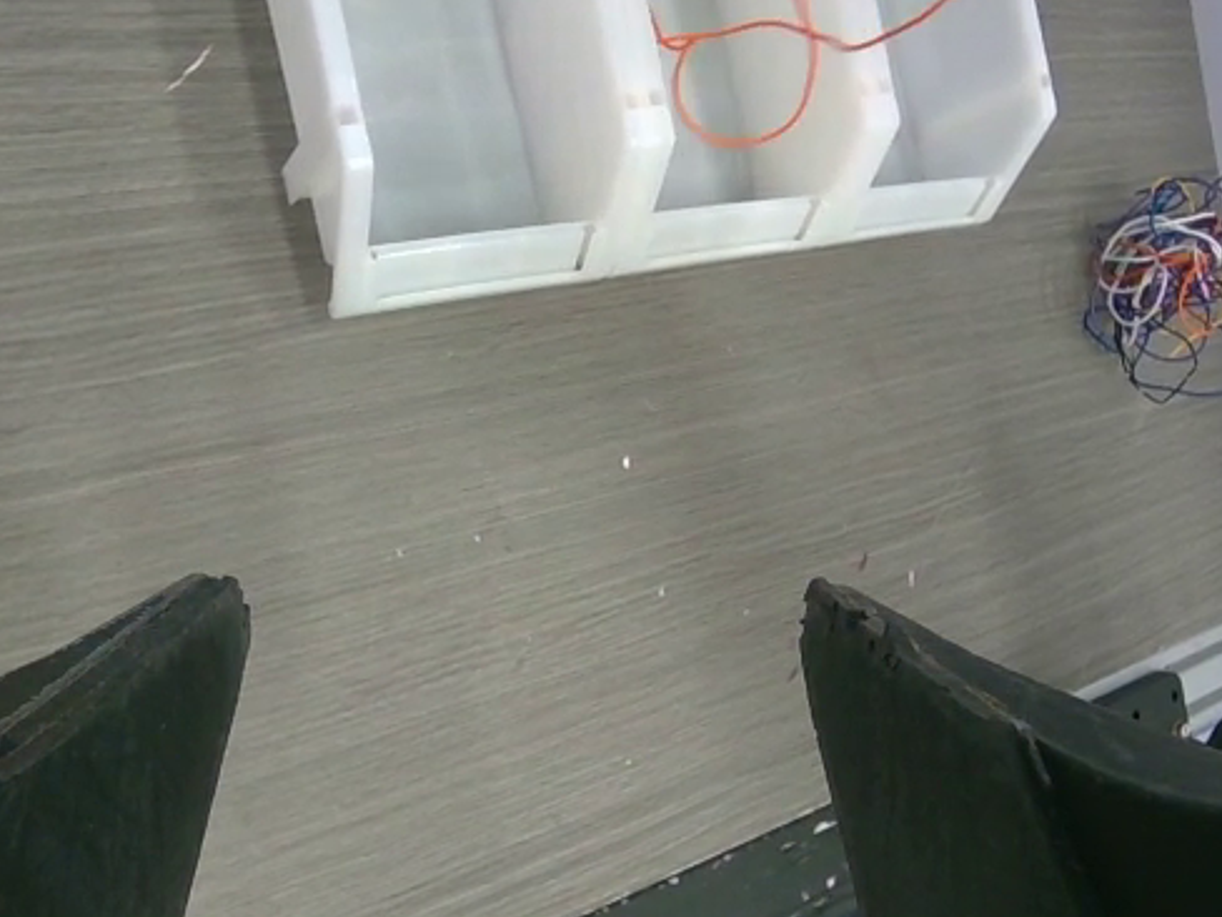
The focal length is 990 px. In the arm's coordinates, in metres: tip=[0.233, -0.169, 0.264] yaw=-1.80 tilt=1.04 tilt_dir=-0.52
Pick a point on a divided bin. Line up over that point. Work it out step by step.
Divided bin: at (494, 146)
Going straight down, the gripper lands at: (238, 587)
Error right in the picture ≈ 0.100 m
Error up in the picture ≈ 0.189 m
Picture right, in the arm's axes = (cos(yaw), sin(yaw)) = (cos(-1.80), sin(-1.80)) = (-0.227, -0.974)
Picture up, in the arm's axes = (-sin(yaw), cos(yaw)) = (0.974, -0.227)
Move = error right × picture right + error up × picture up = 0.100 × (-0.227, -0.974) + 0.189 × (0.974, -0.227) = (0.161, -0.140) m
New position = tip + move = (0.233, -0.169) + (0.161, -0.140) = (0.394, -0.309) m
Length of the move = √(0.161² + (-0.140)²) = 0.213 m
Already lined up (within 0.02 m)? 0.213 ≥ 0.02, so no
